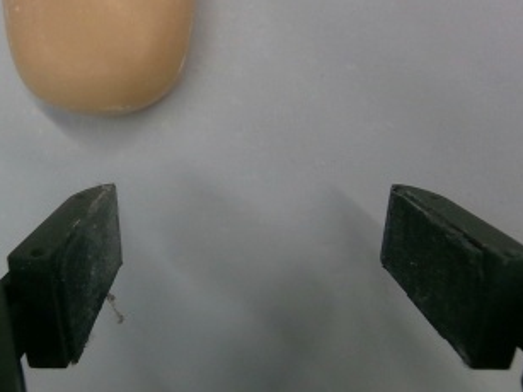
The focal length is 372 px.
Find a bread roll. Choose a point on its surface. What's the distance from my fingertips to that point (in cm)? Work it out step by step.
Where the fingertips would meet: pixel (252, 208), depth: about 11.2 cm
Bread roll: pixel (99, 41), depth: about 10.2 cm
Ahead = object depth - fingertip depth = 10.2 - 11.2 = -1.0 cm
Right of the fingertips: about -4.3 cm
Down from the fingertips: about -4.7 cm
Distance = sqrt(ahead^2 + right^2 + down^2) = sqrt((-1.0)^2 + (-4.3)^2 + (-4.7)^2) = 6.4 cm
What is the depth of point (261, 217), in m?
0.116
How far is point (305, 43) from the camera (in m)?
0.121
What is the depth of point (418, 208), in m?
0.079
